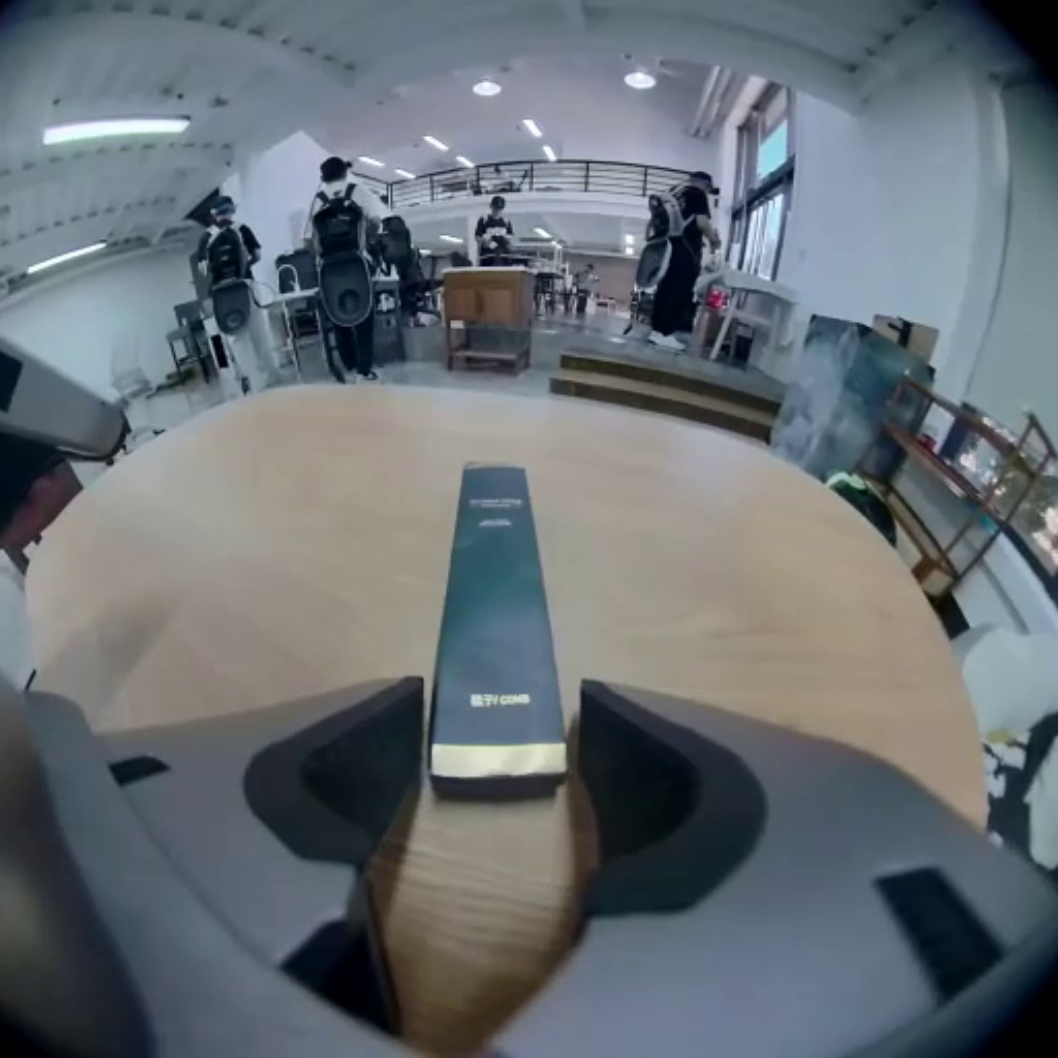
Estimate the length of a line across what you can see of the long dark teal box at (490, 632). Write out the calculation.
Real span ≈ 3.8 cm
Endpoints: (441, 632), (550, 632)
Span in the image = 550 - 441 = 109 px
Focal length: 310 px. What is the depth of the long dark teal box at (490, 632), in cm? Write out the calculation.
Distance = focal length · real span / span in the image = 310 · 3.8 / 109 = 10.8 cm
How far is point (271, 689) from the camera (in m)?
0.111
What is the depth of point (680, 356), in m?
2.008
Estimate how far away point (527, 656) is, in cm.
10.0
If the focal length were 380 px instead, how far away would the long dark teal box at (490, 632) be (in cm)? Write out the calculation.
Distance = focal length · real span / span in the image = 380 · 3.8 / 109 = 13.2 cm
